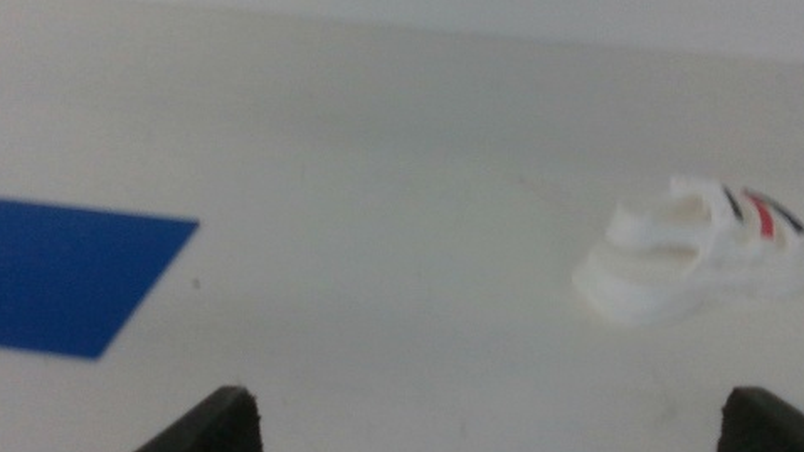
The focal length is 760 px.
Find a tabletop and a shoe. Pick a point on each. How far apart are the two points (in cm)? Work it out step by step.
Tabletop: pixel (417, 152), depth ≈ 47.1 cm
Shoe: pixel (700, 256), depth ≈ 33.7 cm
Offset in the image plane ≈ 14.4 cm
Depth offset = 47.1 − 33.7 = 13.4 cm
Straight-line distance = √(offset in the image plane² + depth offset²) = √(14.4² + 13.4²) = 19.7 cm
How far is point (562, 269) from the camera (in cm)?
38.4
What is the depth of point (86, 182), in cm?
42.3
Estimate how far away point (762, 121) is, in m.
0.528
